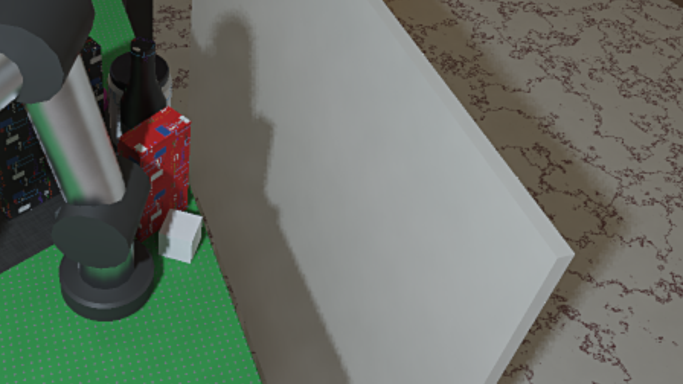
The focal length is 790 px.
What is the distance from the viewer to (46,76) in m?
0.658

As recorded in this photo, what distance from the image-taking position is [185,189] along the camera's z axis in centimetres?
102.2

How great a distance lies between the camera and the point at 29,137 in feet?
3.035

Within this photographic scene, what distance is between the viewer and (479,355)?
977 mm

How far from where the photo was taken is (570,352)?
84.14 inches

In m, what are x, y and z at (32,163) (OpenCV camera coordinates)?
(-0.389, -0.035, 0.957)

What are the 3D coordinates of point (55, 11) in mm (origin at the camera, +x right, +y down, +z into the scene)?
(-247, -157, 655)

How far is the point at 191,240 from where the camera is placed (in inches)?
38.07

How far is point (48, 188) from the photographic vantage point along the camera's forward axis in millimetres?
1007

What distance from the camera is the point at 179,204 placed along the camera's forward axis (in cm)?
103.1

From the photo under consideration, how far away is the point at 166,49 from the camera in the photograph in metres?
2.706

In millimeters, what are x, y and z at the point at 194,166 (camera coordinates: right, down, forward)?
(-422, -71, 2243)
